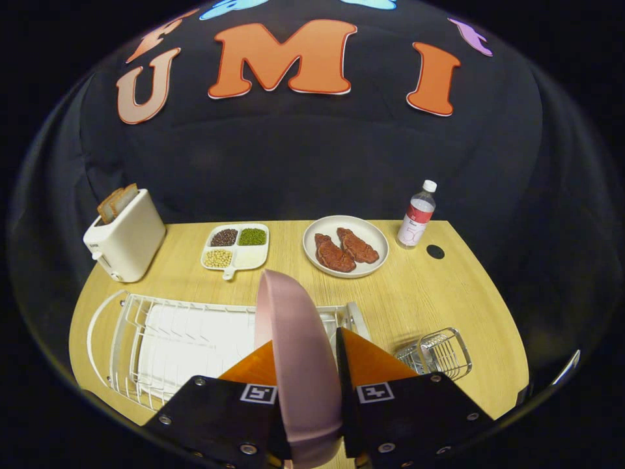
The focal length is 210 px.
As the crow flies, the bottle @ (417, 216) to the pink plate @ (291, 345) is 42.5 centimetres.
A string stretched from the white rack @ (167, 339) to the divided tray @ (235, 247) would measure 26.9 centimetres.
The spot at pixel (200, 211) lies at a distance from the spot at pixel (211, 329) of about 45.9 centimetres.
